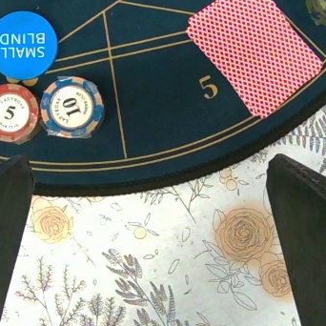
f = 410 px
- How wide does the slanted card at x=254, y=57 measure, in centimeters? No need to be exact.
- 6 cm.
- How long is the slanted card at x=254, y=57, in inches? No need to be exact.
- 4 in.
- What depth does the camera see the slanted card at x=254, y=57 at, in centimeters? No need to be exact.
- 31 cm.
